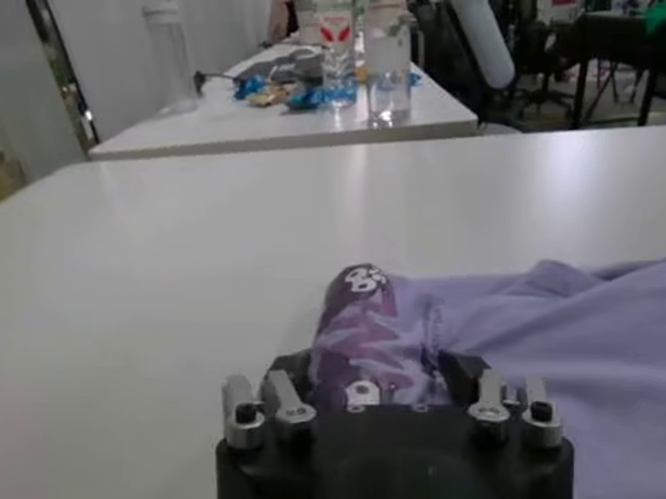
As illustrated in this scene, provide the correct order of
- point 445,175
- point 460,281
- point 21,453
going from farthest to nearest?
1. point 445,175
2. point 460,281
3. point 21,453

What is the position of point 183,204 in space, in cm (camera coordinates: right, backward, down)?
(-15.1, -46.0, -4.6)

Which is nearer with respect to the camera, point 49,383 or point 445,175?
point 49,383

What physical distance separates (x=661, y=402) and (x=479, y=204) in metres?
0.215

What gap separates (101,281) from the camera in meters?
0.342

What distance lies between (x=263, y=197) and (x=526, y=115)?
3.496 m

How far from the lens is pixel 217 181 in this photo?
51.1 cm

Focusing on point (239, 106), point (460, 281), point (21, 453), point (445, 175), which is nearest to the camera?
point (21, 453)

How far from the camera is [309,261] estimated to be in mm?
336

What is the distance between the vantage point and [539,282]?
25.6 cm

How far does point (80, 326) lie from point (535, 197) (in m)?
0.370

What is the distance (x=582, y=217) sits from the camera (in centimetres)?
35.1

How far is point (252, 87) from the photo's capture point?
3.196ft

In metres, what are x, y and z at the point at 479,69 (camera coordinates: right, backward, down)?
(0.701, -2.091, -0.856)

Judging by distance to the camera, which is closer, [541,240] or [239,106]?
[541,240]

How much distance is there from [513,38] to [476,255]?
3671mm

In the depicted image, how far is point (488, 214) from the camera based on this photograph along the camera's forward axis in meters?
0.371

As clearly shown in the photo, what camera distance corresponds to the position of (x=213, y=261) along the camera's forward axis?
0.351 meters

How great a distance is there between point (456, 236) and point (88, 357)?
262mm

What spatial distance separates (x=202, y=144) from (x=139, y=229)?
28.3 cm

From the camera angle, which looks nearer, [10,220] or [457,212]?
[457,212]

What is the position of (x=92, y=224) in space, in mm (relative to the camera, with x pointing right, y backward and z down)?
(-229, -437, -24)

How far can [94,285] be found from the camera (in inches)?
13.25
